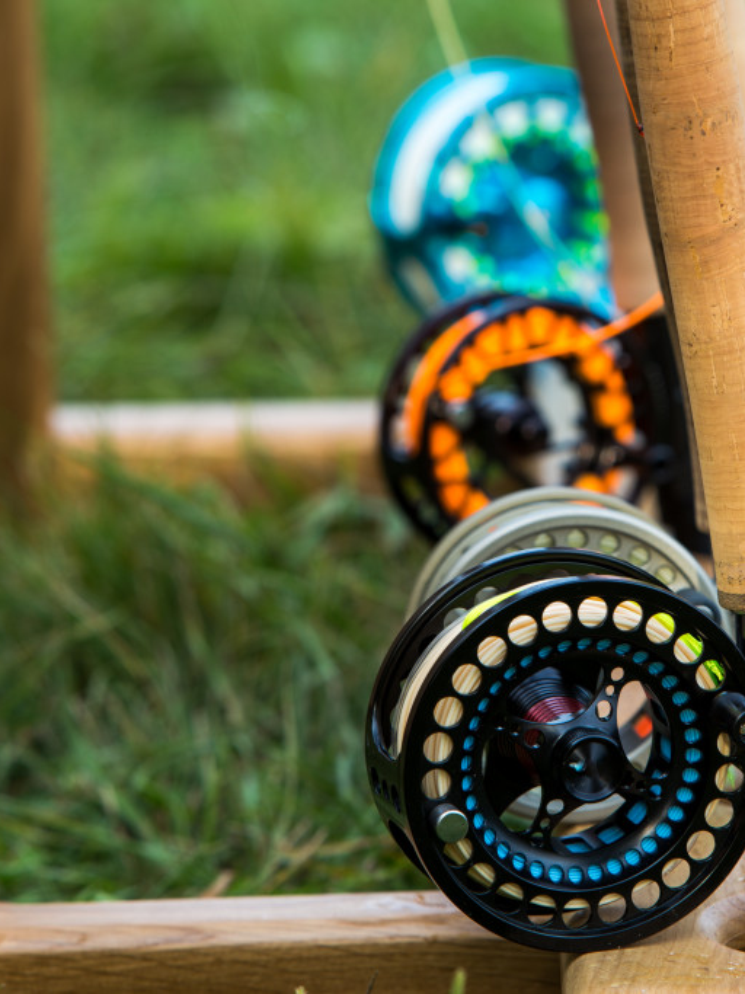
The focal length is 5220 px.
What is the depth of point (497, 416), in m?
1.581
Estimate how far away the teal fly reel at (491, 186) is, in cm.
172.4
